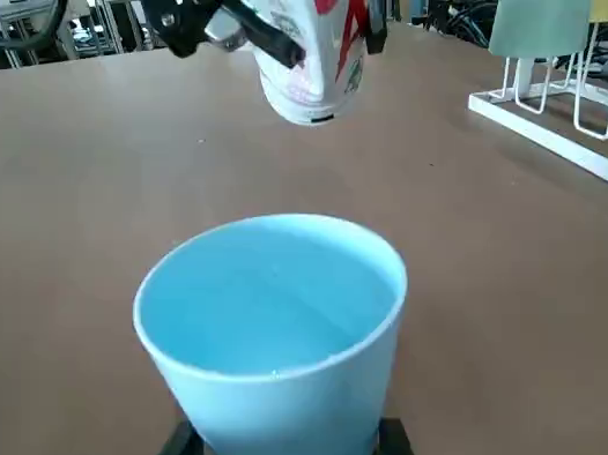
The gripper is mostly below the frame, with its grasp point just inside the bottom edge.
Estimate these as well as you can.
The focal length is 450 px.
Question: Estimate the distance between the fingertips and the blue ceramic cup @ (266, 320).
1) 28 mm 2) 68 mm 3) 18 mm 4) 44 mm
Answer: 4

